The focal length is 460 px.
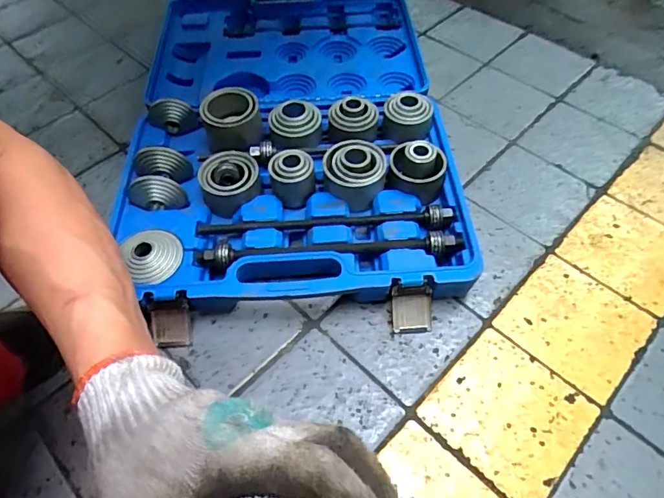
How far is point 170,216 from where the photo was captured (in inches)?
25.45

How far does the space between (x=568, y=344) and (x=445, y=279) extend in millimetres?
170

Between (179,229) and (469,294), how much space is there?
39.3 centimetres

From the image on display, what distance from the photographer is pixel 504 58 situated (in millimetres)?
887

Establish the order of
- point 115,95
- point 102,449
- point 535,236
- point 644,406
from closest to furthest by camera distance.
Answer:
point 102,449, point 644,406, point 535,236, point 115,95

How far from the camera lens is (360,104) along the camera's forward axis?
689 millimetres

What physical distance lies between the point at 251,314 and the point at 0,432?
307 mm

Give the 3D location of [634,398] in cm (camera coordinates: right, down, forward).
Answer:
(34.0, 16.8, 52.4)

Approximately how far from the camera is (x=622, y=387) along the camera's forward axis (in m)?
0.533

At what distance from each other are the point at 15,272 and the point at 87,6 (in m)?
0.937

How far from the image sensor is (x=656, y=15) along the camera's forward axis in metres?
0.924

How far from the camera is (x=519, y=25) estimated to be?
948 millimetres

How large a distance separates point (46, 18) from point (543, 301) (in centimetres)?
115.1

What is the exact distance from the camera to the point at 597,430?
1.657 ft

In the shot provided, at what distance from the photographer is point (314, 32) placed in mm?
885

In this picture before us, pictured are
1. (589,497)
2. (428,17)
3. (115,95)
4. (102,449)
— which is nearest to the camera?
(102,449)

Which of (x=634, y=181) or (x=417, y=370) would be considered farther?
(x=634, y=181)

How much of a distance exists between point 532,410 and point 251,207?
431 mm

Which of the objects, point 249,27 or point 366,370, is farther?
point 249,27

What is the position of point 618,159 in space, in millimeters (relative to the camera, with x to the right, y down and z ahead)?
(450, -141, 731)

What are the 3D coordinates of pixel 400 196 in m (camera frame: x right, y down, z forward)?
(0.095, -0.073, 0.644)

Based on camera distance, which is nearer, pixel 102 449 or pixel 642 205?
pixel 102 449

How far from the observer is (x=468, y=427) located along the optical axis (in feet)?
1.676
